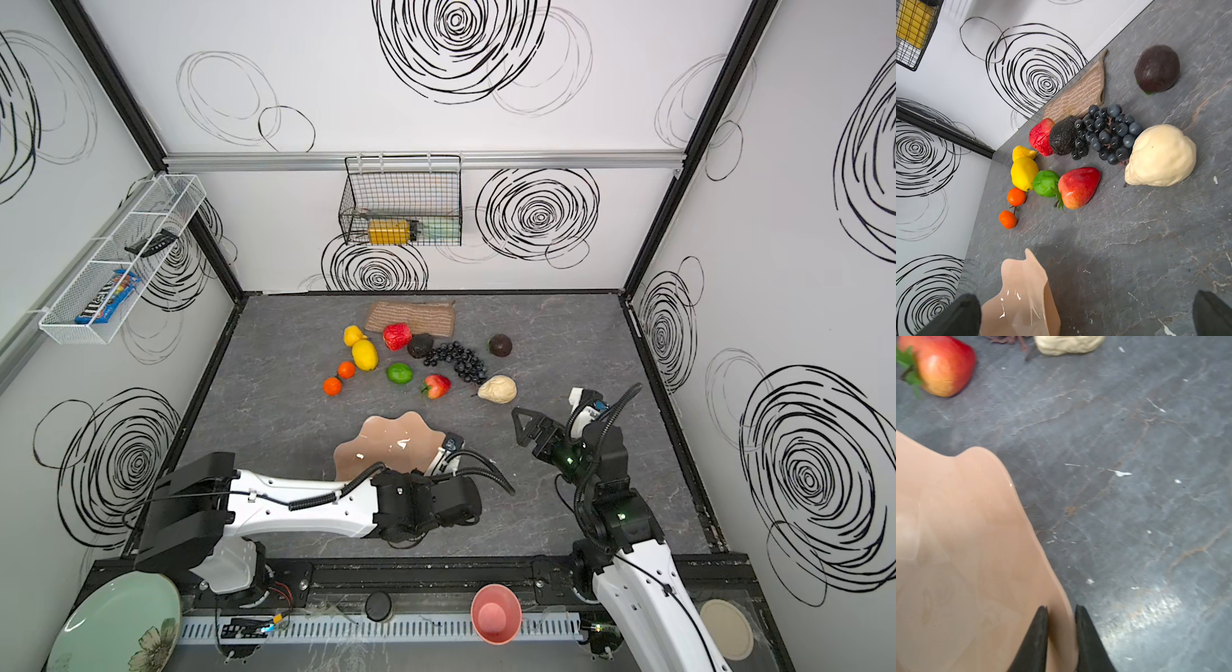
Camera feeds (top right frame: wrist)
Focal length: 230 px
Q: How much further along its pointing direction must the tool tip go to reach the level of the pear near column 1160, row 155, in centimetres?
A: 15.9cm.
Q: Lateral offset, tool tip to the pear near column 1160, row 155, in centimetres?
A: I'd say 8.1cm to the right.
